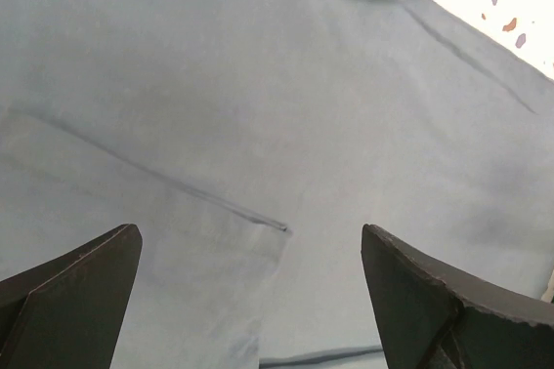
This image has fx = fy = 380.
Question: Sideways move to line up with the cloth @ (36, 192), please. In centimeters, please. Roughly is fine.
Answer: 11 cm left

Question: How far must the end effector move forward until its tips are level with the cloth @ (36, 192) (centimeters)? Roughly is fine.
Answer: 4 cm

